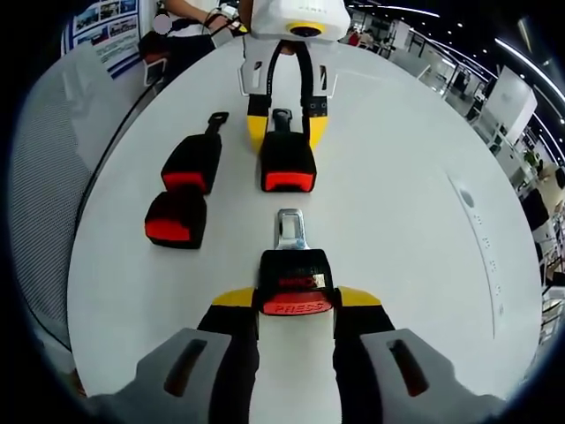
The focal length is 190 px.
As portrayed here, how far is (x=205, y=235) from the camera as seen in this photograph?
0.149 meters

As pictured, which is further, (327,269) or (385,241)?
(385,241)

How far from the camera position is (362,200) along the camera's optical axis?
18.7 cm

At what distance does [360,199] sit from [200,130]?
22.7 centimetres

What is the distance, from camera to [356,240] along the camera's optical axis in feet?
0.531

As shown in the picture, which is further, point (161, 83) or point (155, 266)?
point (161, 83)

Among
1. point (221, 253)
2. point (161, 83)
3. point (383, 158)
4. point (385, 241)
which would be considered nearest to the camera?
point (221, 253)

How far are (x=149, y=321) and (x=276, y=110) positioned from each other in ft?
0.956

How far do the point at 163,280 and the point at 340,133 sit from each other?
0.897ft

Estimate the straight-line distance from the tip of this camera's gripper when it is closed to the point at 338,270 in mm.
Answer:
44

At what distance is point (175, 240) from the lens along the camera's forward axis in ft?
0.413

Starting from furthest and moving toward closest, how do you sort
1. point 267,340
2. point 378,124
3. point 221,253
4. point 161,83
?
1. point 161,83
2. point 378,124
3. point 221,253
4. point 267,340

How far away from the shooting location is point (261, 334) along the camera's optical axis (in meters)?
0.113

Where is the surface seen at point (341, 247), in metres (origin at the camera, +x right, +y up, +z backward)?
(0.046, -0.033, -0.157)

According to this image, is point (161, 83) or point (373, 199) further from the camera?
point (161, 83)

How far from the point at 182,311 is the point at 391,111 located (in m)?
0.470

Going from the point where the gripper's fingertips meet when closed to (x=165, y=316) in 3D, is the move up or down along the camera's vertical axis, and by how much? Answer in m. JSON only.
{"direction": "down", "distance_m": 0.023}

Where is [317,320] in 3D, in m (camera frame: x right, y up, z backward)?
(0.022, -0.083, -0.122)

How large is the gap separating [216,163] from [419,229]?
0.234 m

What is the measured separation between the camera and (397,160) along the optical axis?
0.768ft

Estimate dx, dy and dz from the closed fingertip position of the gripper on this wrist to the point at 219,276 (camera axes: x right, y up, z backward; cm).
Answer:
(-5.8, 1.0, -0.7)

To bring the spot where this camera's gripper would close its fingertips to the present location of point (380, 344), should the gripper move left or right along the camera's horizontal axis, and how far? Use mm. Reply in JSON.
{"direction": "right", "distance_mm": 29}

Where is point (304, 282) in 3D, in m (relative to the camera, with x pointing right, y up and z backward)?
(0.010, -0.045, -0.111)

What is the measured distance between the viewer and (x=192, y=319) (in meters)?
0.110

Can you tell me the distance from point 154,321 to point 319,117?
24.4 centimetres

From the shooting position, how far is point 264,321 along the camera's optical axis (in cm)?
11.8

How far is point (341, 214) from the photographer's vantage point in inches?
6.90
